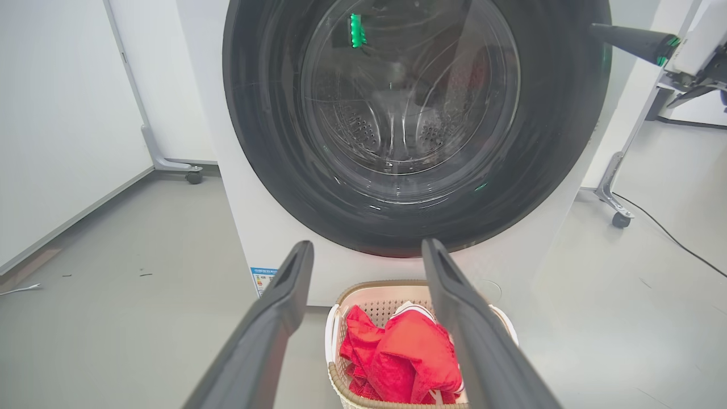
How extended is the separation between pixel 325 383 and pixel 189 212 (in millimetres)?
777

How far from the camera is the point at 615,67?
1.078 feet

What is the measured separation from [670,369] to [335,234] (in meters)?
0.74

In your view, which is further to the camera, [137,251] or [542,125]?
[137,251]

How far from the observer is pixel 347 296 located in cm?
49.4

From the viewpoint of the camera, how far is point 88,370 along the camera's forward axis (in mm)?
490

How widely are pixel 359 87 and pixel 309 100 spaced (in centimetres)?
7.4

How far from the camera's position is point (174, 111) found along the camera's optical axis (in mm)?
1005

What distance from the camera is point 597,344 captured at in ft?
1.90

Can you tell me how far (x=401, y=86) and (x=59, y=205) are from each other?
988mm

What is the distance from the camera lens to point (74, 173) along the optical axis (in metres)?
0.78

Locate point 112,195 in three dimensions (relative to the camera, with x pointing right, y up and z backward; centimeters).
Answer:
(-86.6, 9.0, -91.6)

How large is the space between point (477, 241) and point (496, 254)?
0.10 m

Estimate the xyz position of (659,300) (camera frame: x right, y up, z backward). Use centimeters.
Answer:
(77.3, -20.7, -68.9)

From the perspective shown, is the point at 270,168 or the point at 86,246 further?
the point at 86,246

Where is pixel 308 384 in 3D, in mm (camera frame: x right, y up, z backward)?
(-101, -296, -497)

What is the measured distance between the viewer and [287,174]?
406 millimetres

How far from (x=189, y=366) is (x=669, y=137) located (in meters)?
3.18

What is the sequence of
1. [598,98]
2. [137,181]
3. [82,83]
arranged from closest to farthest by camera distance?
[598,98]
[82,83]
[137,181]

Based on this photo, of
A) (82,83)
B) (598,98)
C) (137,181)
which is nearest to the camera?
(598,98)

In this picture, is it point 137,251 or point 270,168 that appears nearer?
point 270,168

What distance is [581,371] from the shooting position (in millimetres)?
528

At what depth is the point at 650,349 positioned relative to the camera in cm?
56.9
